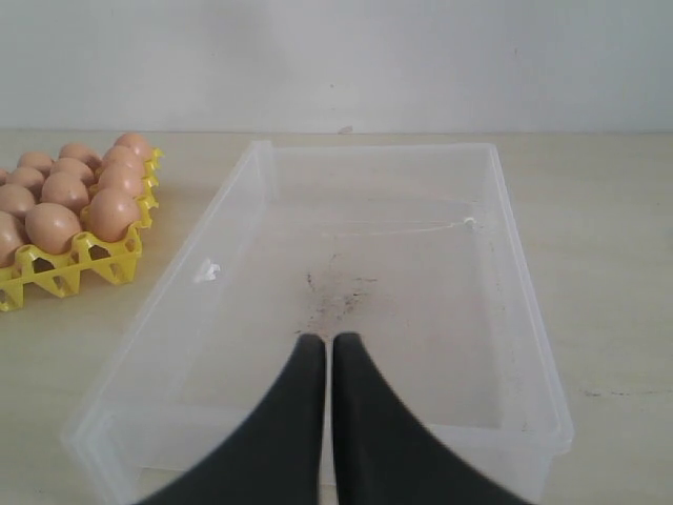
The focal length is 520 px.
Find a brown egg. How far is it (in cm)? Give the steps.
Location: (113, 210)
Edges: (93, 234), (128, 194)
Size in the image = sqrt((128 - 93)**2 + (234 - 194)**2) = 53 px
Real size ~ 4.7 cm
Distance from the camera = focal length * real size / size in the image = 520 * 4.7 / 53 = 46.1 cm
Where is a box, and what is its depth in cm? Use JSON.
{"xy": [391, 244], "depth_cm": 47.4}
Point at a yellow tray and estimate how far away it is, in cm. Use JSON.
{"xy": [113, 260], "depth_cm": 46.0}
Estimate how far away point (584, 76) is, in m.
0.582
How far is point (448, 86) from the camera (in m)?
0.630
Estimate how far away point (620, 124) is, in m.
0.604
